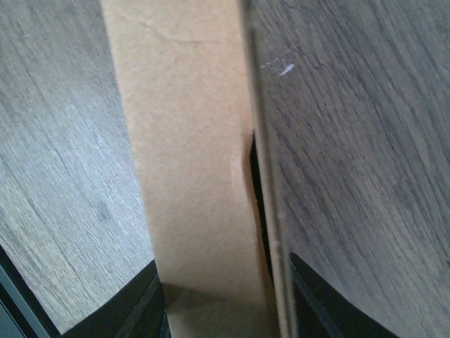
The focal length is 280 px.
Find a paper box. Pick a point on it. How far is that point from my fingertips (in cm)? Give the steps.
Where the fingertips would meet: pixel (228, 268), depth ≈ 9.5 cm
Paper box: pixel (190, 176), depth ≈ 7.0 cm
Forward = object depth - fingertip depth = 7.0 - 9.5 = -2.5 cm
Right of the fingertips ≈ -1.0 cm
Down from the fingertips ≈ -3.3 cm
Straight-line distance = √(forward² + right² + down²) = √((-2.5)² + (-1.0)² + (-3.3)²) = 4.3 cm
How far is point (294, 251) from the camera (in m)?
0.21
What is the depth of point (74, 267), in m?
0.22
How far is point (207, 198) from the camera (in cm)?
7.1
